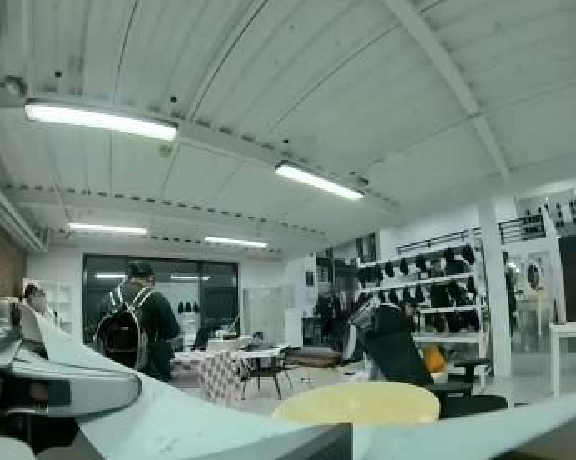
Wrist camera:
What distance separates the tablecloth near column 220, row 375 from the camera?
~6.6 ft
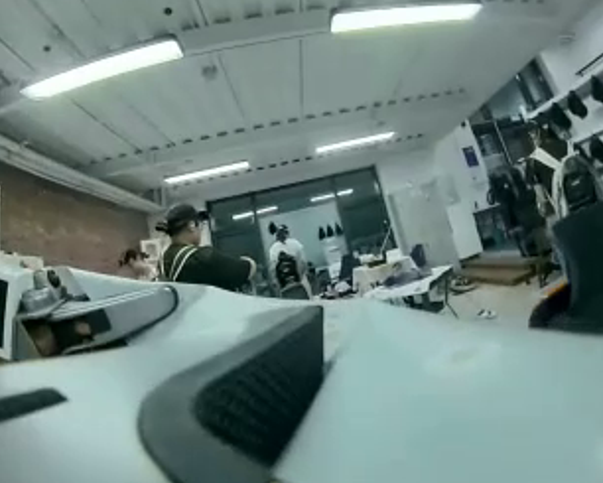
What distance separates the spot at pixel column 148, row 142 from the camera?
~11.5 ft
